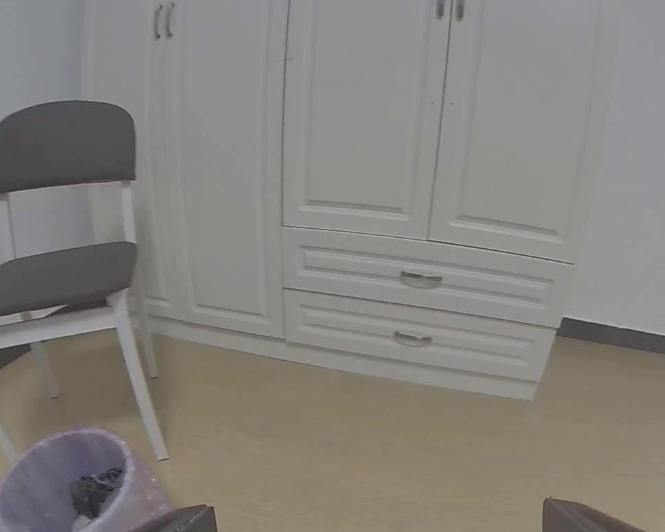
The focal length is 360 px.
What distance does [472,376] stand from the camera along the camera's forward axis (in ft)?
3.18

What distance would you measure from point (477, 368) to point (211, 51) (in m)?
1.18

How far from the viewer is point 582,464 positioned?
26.36 inches

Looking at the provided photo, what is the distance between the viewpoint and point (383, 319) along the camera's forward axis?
996 millimetres

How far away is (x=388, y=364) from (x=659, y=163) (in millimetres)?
1312

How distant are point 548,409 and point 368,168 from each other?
871 mm

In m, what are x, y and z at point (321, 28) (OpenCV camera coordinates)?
(-0.037, -0.597, 0.835)

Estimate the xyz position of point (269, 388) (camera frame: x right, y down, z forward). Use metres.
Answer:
(-0.190, 0.354, 1.005)

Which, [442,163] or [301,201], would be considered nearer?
[442,163]

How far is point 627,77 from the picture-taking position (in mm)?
1015

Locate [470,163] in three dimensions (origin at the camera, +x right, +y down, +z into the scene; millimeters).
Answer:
(325, -256, 821)

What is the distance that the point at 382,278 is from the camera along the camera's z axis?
3.151 ft

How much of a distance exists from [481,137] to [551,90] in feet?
0.67

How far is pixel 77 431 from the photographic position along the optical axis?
0.48m

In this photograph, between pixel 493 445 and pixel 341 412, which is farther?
pixel 341 412

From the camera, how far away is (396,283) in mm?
952

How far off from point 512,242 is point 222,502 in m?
0.90

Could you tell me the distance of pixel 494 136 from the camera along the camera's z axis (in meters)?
0.79

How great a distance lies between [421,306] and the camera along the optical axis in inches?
37.29

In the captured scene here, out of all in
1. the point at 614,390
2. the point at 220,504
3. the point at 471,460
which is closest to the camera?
the point at 220,504

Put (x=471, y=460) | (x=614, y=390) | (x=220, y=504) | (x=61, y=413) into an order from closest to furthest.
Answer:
1. (x=220, y=504)
2. (x=471, y=460)
3. (x=61, y=413)
4. (x=614, y=390)

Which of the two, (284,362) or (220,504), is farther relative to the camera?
(284,362)

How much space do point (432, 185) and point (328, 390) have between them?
0.64 meters
